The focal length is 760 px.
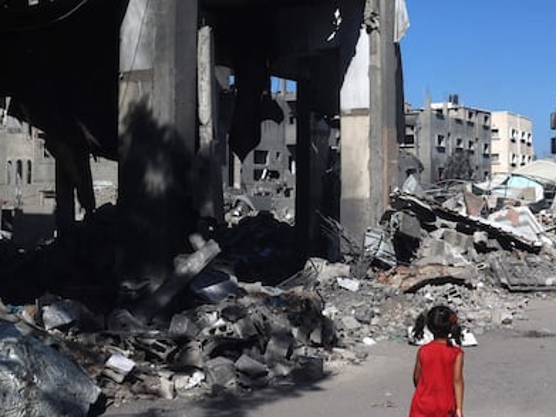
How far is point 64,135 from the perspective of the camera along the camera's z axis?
572 inches

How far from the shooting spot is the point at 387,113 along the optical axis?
15469 mm

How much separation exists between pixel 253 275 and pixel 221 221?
502 cm

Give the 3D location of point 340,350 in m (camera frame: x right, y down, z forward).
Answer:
(0.76, 1.72, 9.34)

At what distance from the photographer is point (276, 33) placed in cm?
1674

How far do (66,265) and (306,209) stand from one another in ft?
20.3

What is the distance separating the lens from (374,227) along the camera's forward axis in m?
15.2

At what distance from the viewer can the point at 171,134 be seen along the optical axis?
10.3 m

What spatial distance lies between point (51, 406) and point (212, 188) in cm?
560

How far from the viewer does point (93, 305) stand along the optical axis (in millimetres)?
10774

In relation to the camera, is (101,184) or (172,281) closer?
(172,281)

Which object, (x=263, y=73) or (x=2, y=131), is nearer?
(x=263, y=73)

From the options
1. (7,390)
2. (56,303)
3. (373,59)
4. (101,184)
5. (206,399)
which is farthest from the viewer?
(101,184)

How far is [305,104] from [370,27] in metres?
2.77

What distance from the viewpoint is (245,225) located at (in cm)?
1978

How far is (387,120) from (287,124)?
44.6 m

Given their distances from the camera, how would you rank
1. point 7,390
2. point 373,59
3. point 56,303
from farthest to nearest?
point 373,59 → point 56,303 → point 7,390

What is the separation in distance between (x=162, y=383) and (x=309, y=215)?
10.6 meters

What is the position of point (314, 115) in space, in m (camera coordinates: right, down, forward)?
(0.85, -2.12, 17.39)

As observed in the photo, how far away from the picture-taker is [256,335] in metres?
8.66

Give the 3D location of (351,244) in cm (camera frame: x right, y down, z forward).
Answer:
(145, 69, 1509)

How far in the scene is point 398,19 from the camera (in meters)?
15.7

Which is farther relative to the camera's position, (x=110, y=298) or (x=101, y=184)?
(x=101, y=184)
